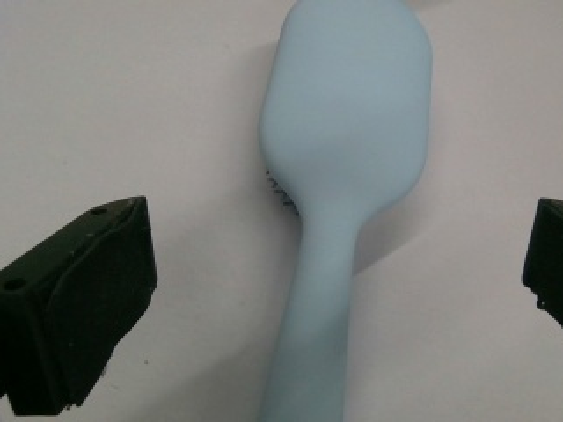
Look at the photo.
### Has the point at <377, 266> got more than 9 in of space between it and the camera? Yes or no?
no

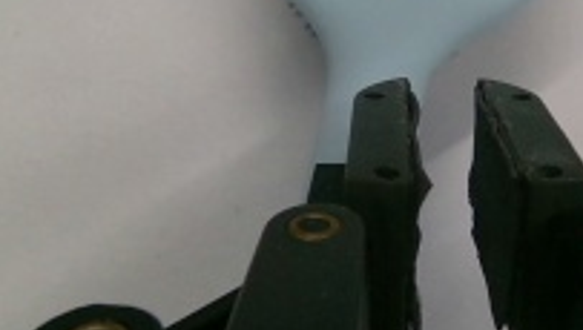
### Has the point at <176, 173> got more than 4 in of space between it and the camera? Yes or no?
yes

